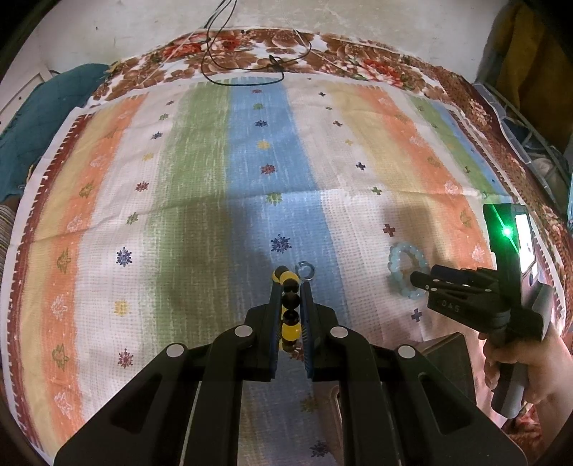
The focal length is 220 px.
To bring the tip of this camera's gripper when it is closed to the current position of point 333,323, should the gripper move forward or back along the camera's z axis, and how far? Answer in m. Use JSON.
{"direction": "back", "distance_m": 0.048}

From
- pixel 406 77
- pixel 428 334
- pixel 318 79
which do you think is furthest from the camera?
pixel 406 77

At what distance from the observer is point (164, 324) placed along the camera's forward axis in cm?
18.2

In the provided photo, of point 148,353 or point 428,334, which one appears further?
point 428,334

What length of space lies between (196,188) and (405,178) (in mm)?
316

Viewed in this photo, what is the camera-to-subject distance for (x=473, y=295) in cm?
13.2

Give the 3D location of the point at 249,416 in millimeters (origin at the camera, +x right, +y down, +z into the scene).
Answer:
(-38, 166, 151)

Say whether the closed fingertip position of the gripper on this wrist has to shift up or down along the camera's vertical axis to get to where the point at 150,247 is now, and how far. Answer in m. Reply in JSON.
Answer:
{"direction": "up", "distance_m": 0.023}

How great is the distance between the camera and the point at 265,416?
0.153 metres

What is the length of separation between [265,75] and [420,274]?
545 mm

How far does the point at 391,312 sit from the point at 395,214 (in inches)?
5.24

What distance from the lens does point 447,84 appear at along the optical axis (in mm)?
586

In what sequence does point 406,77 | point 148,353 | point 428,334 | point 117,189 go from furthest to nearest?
point 406,77 > point 117,189 > point 428,334 > point 148,353

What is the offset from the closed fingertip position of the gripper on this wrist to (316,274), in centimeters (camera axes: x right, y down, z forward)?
(2.8, 0.6, 10.0)

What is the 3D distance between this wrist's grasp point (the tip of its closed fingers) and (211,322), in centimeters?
10.9

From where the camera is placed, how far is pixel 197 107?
353 millimetres

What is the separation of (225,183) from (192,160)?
74 millimetres

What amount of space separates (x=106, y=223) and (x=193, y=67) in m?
0.511

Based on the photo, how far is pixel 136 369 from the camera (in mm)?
151

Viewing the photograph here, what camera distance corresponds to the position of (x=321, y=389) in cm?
17.4

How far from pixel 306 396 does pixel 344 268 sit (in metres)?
0.142

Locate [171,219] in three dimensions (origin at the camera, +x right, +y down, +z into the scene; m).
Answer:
(-0.144, -0.021, 0.238)

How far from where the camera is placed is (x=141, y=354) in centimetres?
16.1

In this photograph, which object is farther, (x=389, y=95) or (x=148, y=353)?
(x=389, y=95)

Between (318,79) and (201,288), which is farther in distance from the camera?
(318,79)

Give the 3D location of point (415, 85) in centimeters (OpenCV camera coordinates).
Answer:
(45.0, -54.2, 55.3)

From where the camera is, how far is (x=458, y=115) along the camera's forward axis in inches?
21.98
